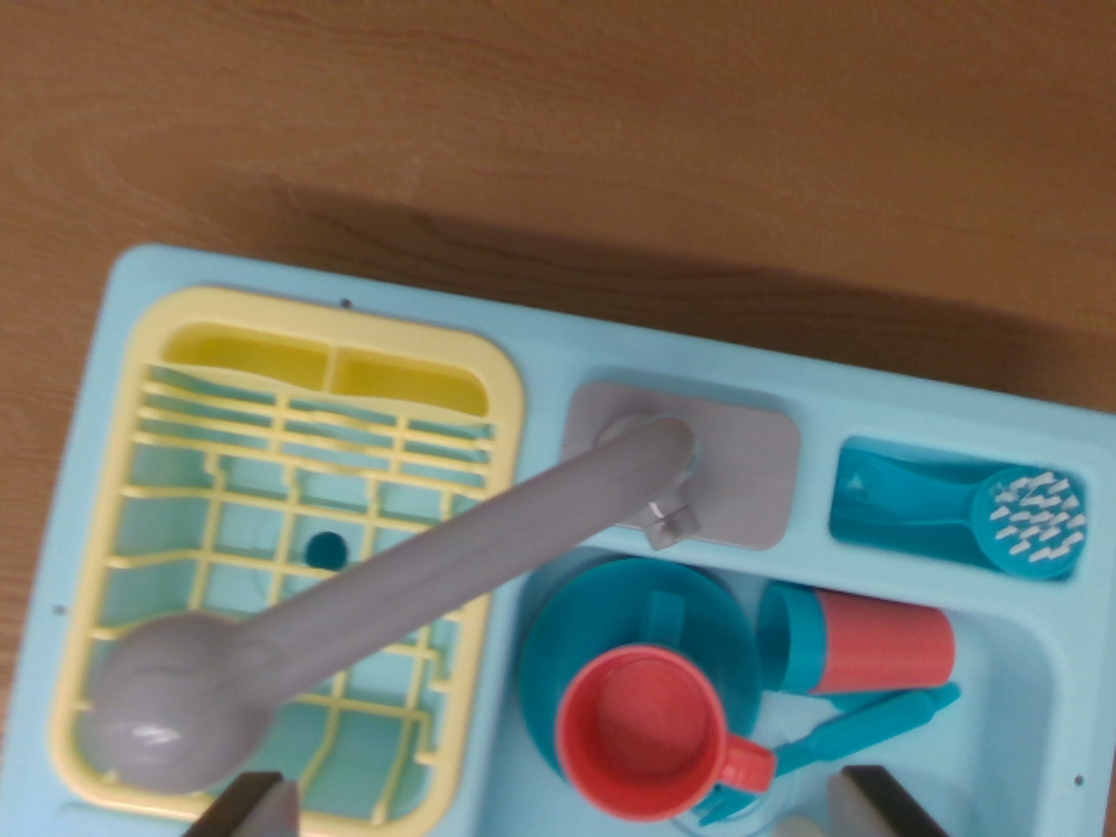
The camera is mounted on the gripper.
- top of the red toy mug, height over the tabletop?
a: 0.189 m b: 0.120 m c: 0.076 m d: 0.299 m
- b
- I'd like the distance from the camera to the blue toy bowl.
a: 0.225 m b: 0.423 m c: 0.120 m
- b
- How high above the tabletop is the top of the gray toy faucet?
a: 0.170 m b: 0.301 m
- b
